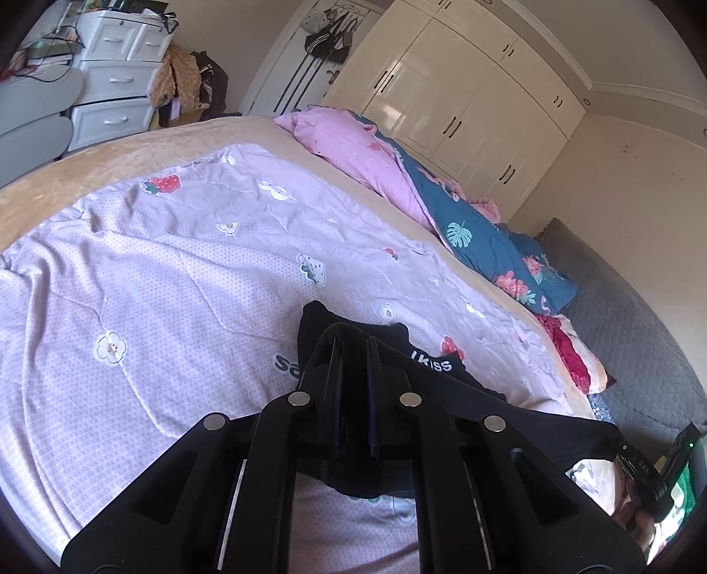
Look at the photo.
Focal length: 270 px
Q1. From where this photo was taken, how far away is the point at (381,422)?
A1. 69 millimeters

Q2. When you look at this photo, can you tell me which of the two, the point at (390,384) or the point at (140,305), is positioned farther away from the camera that took it?
A2. the point at (140,305)

Q3. Estimate the camera's range to the point at (526,348).
A3. 716 millimeters

